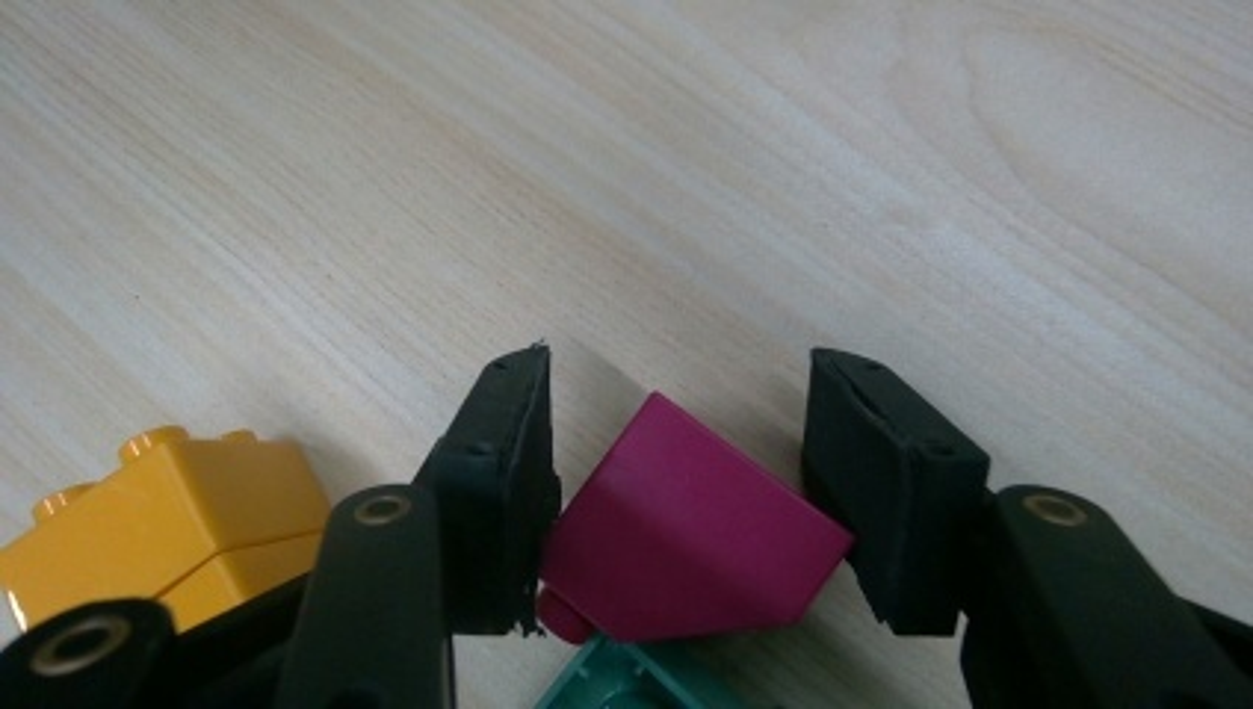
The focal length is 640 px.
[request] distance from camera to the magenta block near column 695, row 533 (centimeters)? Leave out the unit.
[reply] 8
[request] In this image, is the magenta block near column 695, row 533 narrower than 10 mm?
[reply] no
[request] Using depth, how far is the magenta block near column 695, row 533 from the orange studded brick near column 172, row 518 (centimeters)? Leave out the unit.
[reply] 7
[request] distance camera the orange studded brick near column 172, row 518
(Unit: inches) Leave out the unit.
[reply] 4
